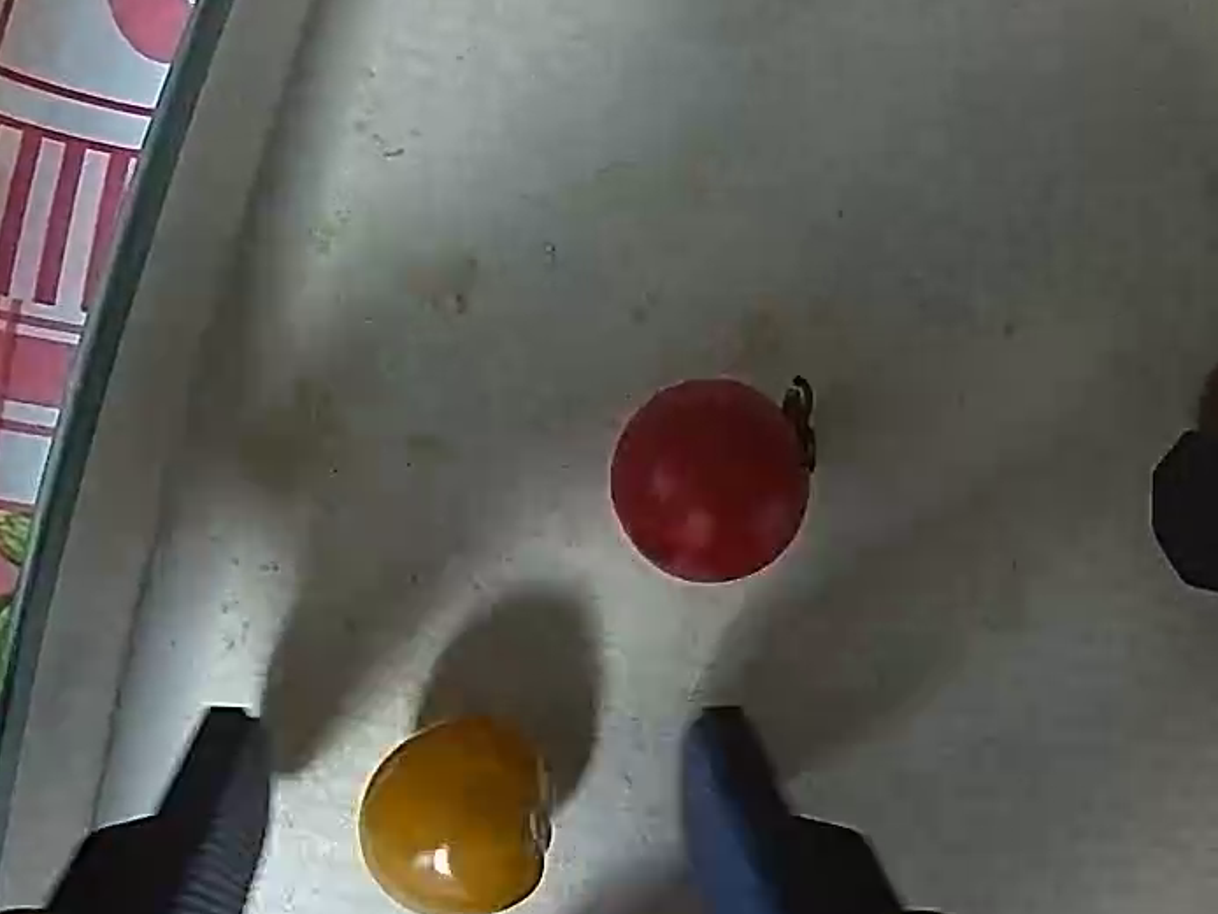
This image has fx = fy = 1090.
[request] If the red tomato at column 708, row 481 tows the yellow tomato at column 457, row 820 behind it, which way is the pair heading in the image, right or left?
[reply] Right
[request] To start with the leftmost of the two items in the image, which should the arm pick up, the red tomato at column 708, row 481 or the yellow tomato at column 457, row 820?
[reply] The yellow tomato
